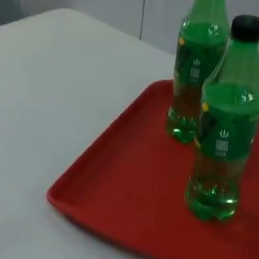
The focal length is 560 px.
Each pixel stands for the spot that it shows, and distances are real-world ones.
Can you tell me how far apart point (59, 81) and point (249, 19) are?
1.469 feet

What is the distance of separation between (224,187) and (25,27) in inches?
25.27

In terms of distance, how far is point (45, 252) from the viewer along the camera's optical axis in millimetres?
609

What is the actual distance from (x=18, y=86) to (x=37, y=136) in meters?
0.153

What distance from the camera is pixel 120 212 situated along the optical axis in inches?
26.45

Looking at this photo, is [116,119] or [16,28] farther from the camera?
[16,28]

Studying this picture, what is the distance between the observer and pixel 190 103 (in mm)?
758

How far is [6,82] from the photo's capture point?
3.063 feet

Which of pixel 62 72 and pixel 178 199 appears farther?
pixel 62 72

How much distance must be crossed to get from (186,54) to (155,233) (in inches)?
9.05

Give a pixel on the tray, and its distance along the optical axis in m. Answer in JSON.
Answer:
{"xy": [138, 193], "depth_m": 0.705}

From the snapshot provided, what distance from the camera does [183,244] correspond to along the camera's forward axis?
63.4cm

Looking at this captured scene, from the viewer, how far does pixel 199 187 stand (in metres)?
0.660

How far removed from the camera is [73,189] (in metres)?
0.699

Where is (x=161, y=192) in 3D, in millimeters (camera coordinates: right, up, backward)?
(41, -79, -711)

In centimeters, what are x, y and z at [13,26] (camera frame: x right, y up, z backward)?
(-23.6, 21.1, -113.0)

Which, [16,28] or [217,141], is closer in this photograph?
[217,141]

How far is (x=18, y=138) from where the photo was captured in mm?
795
